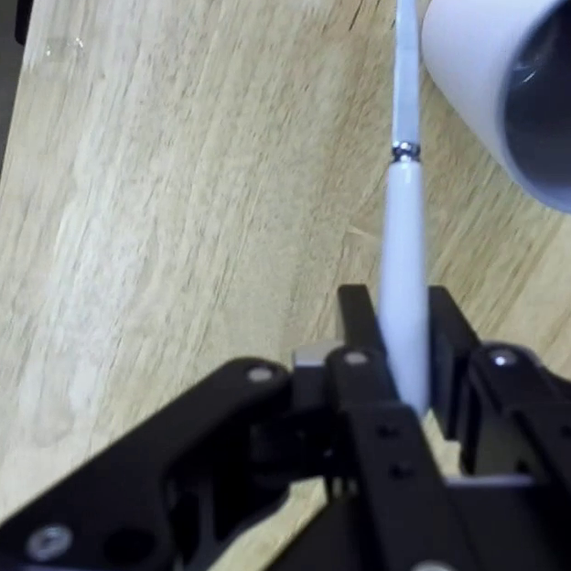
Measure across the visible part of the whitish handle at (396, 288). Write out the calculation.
Actual span ≈ 1.1 cm
Opposite edges: (380, 289), (426, 287)
Apparent span = √((426 − 380)² + (289 − 287)²) = 46 px
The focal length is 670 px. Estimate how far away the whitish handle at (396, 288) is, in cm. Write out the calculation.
Distance from the camera = focal length × actual span ÷ apparent span = 670 × 1.1 ÷ 46 = 16.0 cm
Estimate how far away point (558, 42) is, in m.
0.309
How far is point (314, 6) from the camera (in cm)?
32.8
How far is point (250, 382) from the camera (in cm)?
11.7
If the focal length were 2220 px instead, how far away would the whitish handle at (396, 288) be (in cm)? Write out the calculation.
Distance from the camera = focal length × actual span ÷ apparent span = 2220 × 1.1 ÷ 46 = 53.1 cm
